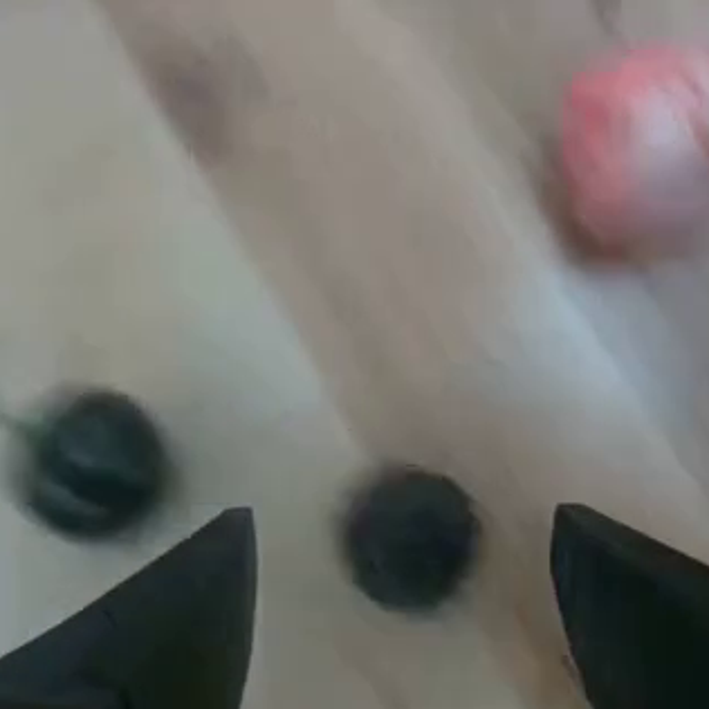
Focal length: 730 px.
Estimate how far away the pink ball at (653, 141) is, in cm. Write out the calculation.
Actual size ≈ 2.8 cm
Endpoints: (625, 56), (683, 229)
Size in the image = √((683 − 625)² + (229 − 56)²) = 182 px
Depth = focal length × actual size / size in the image = 730 × 2.8 / 182 = 11.2 cm
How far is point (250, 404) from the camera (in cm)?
13.0
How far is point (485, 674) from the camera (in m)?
0.121
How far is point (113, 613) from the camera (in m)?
0.071
